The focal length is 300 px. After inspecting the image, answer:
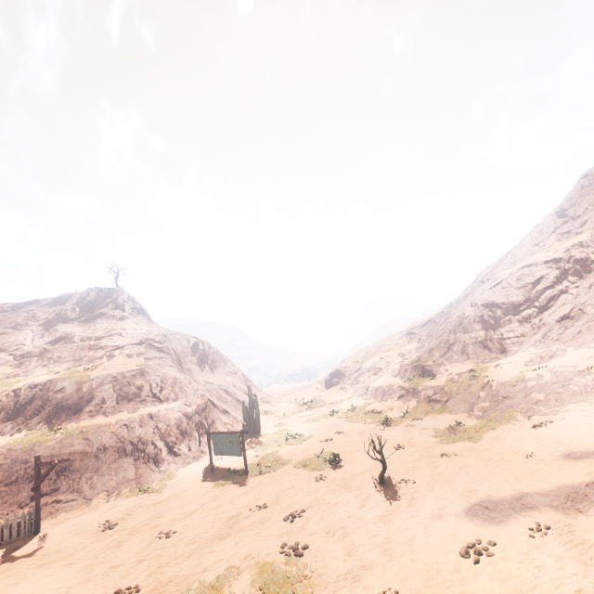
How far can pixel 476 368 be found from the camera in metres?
21.7

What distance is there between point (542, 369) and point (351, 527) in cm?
1425

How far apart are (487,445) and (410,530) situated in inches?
279

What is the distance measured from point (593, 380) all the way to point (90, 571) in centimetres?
2089

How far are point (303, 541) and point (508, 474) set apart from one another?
7.16m

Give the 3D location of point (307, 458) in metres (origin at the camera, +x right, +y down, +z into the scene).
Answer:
(0.56, 8.48, 15.55)

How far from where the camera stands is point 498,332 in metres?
25.5

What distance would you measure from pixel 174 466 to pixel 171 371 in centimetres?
1011

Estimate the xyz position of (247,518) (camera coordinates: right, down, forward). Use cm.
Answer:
(-182, 811, 1088)

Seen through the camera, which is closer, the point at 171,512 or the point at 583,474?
the point at 583,474

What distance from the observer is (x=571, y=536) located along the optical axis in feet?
21.7

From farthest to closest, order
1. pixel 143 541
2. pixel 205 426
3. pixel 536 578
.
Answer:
pixel 205 426 > pixel 143 541 > pixel 536 578

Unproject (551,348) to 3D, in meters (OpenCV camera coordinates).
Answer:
(15.90, 3.21, 18.53)

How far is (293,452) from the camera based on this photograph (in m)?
18.1

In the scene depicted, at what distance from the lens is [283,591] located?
269 inches

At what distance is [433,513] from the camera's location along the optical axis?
29.4 ft

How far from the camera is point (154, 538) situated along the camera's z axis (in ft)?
34.5

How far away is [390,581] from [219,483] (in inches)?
417

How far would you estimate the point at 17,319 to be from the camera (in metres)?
36.8

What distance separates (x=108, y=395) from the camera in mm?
21094

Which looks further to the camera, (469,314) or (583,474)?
(469,314)

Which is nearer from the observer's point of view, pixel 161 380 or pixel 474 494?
pixel 474 494

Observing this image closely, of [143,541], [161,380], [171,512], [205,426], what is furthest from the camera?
[161,380]
